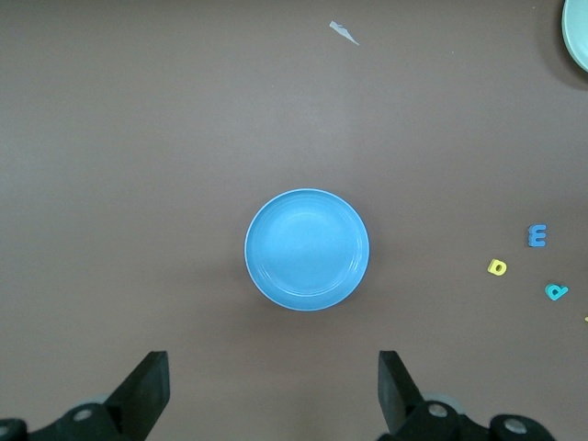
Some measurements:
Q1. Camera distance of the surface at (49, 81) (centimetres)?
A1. around 55.8 cm

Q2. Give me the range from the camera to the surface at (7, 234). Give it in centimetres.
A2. around 58.7 cm

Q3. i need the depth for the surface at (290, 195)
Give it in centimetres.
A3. around 55.8 cm

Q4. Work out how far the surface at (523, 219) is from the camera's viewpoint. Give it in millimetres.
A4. around 585 mm

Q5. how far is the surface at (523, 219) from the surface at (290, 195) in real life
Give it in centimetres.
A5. around 38.7 cm

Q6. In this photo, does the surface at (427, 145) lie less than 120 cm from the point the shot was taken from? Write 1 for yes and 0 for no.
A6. 1

